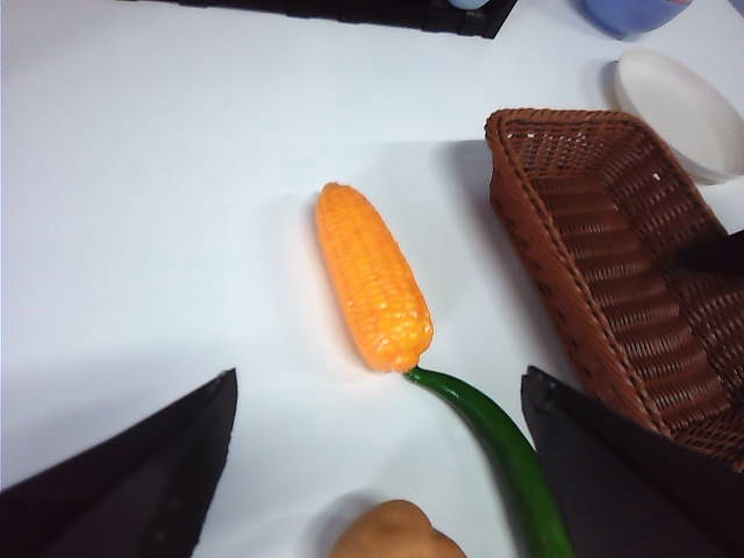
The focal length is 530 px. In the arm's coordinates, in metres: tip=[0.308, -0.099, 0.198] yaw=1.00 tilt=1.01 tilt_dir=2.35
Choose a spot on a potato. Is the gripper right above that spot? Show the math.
Potato: pixel (395, 537)
Going straight down, the gripper lands at: (263, 523)
Error right in the image ≈ 0.049 m
Error up in the image ≈ -0.014 m
Image right, in the arm's axes = (cos(yaw), sin(yaw)) = (cos(1.00), sin(1.00)) = (0.540, 0.841)
Image up, in the arm's axes = (-sin(yaw), cos(yaw)) = (-0.841, 0.540)
Move = error right × image right + error up × image up = 0.049 × (0.540, 0.841) + (-0.014) × (-0.841, 0.540) = (0.038, 0.034) m
New position = tip + move = (0.308, -0.099) + (0.038, 0.034) = (0.346, -0.065) m
Distance to move = √(0.038² + 0.034²) = 0.051 m
Lined up (within 0.02 m)? 0.051 ≥ 0.02, so no
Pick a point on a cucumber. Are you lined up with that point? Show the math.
Cucumber: pixel (502, 456)
Going straight down, the gripper lands at: (263, 523)
Error right in the image ≈ 0.129 m
Error up in the image ≈ 0.039 m
Image right, in the arm's axes = (cos(yaw), sin(yaw)) = (cos(1.00), sin(1.00)) = (0.540, 0.841)
Image up, in the arm's axes = (-sin(yaw), cos(yaw)) = (-0.841, 0.540)
Move = error right × image right + error up × image up = 0.129 × (0.540, 0.841) + 0.039 × (-0.841, 0.540) = (0.037, 0.130) m
New position = tip + move = (0.308, -0.099) + (0.037, 0.130) = (0.345, 0.031) m
Distance to move = √(0.037² + 0.130²) = 0.135 m
Lined up (within 0.02 m)? 0.135 ≥ 0.02, so no
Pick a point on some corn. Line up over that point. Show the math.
Corn: pixel (372, 279)
Going straight down, the gripper lands at: (263, 523)
Error right in the image ≈ 0.038 m
Error up in the image ≈ 0.123 m
Image right, in the arm's axes = (cos(yaw), sin(yaw)) = (cos(1.00), sin(1.00)) = (0.540, 0.841)
Image up, in the arm's axes = (-sin(yaw), cos(yaw)) = (-0.841, 0.540)
Move = error right × image right + error up × image up = 0.038 × (0.540, 0.841) + 0.123 × (-0.841, 0.540) = (-0.083, 0.098) m
New position = tip + move = (0.308, -0.099) + (-0.083, 0.098) = (0.225, -0.001) m
Distance to move = √((-0.083)² + 0.098²) = 0.128 m
Lined up before the move (within 0.02 m)? 0.128 ≥ 0.02, so no
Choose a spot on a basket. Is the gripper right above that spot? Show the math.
Basket: pixel (605, 244)
Going straight down, the gripper lands at: (263, 523)
Error right in the image ≈ 0.251 m
Error up in the image ≈ 0.224 m
Image right, in the arm's axes = (cos(yaw), sin(yaw)) = (cos(1.00), sin(1.00)) = (0.540, 0.841)
Image up, in the arm's axes = (-sin(yaw), cos(yaw)) = (-0.841, 0.540)
Move = error right × image right + error up × image up = 0.251 × (0.540, 0.841) + 0.224 × (-0.841, 0.540) = (-0.053, 0.332) m
New position = tip + move = (0.308, -0.099) + (-0.053, 0.332) = (0.255, 0.233) m
Distance to move = √((-0.053)² + 0.332²) = 0.336 m
Lined up (within 0.02 m)? 0.336 ≥ 0.02, so no
